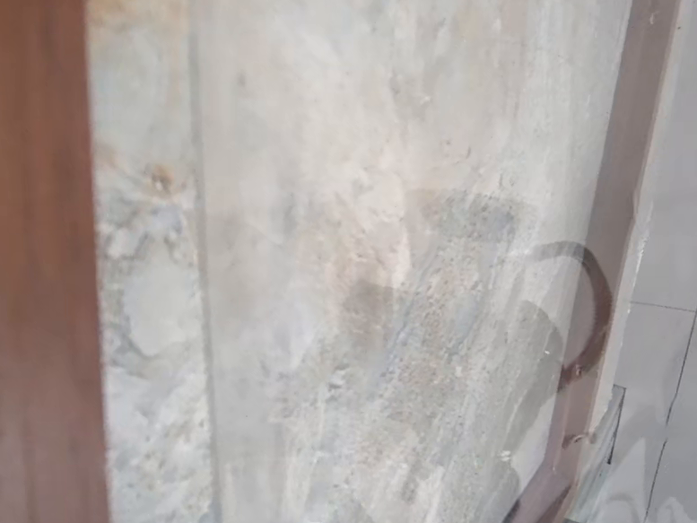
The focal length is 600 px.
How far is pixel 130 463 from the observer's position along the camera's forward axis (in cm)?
6.9

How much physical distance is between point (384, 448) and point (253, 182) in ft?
0.259

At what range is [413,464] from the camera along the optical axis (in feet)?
0.524

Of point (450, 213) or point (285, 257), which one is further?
point (450, 213)

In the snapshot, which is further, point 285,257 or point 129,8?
point 285,257

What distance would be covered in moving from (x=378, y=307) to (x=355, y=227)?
20mm

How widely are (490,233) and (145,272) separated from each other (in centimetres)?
12.8

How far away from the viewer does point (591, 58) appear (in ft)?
0.819

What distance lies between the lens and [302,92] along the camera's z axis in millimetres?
90

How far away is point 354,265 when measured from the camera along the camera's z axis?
0.113 m

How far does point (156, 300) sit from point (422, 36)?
0.250 feet

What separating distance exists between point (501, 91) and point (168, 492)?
0.424ft

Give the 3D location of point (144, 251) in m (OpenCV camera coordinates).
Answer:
(-0.024, -0.001, 0.067)

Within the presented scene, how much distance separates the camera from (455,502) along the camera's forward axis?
199 mm

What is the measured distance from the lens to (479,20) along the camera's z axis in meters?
0.146

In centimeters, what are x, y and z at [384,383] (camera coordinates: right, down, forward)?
(0.7, 2.6, 13.3)

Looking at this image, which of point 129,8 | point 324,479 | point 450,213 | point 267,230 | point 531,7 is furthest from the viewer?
point 531,7

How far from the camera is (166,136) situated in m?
0.068

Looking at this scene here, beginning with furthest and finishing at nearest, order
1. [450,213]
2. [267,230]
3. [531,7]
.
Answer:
[531,7] > [450,213] > [267,230]

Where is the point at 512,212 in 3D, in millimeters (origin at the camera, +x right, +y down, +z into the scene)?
(47, -12, 196)

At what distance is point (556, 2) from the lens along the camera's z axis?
0.639ft

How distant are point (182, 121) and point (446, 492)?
154mm

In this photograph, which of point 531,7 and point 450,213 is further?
point 531,7
